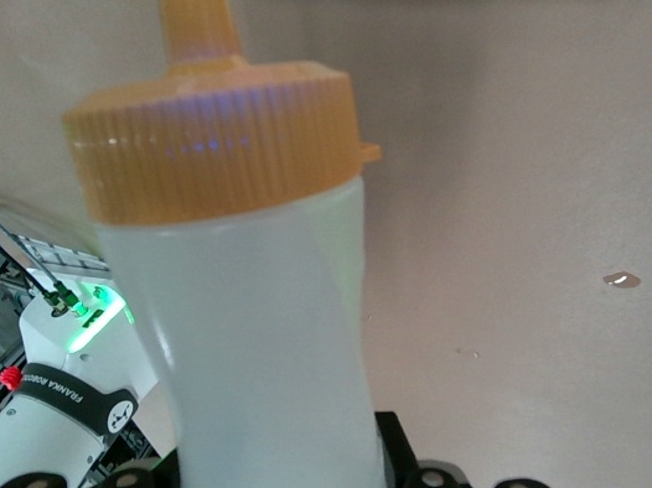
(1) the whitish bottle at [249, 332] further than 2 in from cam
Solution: Yes.
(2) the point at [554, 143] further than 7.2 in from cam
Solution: Yes.
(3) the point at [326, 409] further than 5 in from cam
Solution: No.
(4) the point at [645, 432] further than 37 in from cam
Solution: No.
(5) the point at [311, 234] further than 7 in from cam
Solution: No.
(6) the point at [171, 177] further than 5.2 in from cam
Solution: No.
